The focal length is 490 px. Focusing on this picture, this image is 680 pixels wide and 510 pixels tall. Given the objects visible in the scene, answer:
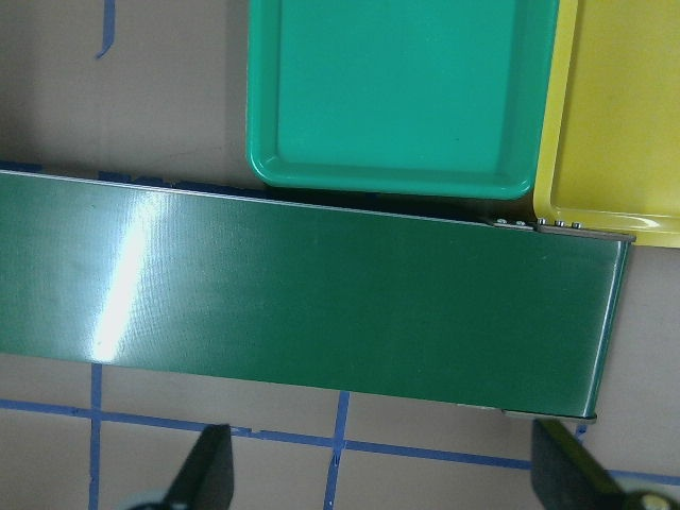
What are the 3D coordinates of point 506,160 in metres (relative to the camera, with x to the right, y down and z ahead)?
(0.143, -0.081, 0.439)

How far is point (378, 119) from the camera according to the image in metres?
0.435

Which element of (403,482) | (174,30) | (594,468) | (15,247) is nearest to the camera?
(594,468)

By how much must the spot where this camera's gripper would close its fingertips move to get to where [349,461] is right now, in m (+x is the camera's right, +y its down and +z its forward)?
(-0.008, 0.153, 0.339)

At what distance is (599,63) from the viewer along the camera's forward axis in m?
0.422

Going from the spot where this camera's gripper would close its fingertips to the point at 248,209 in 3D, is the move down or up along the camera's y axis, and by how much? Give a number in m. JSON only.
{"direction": "up", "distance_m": 0.093}

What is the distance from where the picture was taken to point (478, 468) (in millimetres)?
498

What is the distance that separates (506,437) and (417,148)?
0.984 ft

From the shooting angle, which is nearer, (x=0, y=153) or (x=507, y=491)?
(x=0, y=153)

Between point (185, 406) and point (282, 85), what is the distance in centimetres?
32.4

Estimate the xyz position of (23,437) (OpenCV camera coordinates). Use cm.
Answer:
(-33.1, 19.1, 50.1)

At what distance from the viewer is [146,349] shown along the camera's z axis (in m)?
0.408

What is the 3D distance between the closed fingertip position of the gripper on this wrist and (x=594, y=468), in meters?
0.065

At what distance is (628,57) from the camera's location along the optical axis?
1.380 feet

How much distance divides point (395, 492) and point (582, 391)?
0.219 meters

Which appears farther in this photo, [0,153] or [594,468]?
[0,153]

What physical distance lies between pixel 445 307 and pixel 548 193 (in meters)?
0.135

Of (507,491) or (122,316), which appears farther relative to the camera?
(507,491)

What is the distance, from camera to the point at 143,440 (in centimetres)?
49.9

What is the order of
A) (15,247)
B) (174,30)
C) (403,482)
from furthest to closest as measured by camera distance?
1. (403,482)
2. (174,30)
3. (15,247)

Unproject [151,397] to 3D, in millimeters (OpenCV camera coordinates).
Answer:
(-194, 146, 490)

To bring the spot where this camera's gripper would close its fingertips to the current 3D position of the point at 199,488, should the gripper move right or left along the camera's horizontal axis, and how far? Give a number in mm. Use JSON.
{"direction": "left", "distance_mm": 45}

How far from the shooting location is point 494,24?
418 millimetres

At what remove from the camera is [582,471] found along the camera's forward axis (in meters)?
0.116

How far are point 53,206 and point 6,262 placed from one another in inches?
2.48

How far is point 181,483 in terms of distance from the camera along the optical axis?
11.3 centimetres

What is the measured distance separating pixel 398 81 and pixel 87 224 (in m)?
0.284
